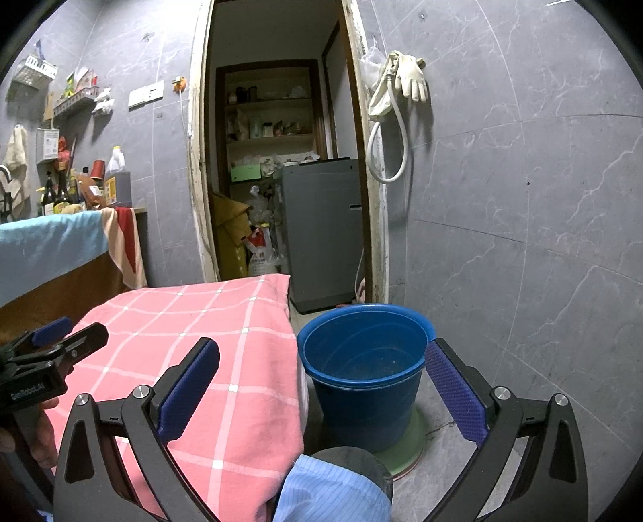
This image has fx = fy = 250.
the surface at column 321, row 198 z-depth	129.1 cm
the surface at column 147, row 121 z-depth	68.1 cm
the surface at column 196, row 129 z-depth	76.1 cm
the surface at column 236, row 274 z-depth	185.4 cm
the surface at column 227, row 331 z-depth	34.1 cm
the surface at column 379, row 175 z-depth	88.9 cm
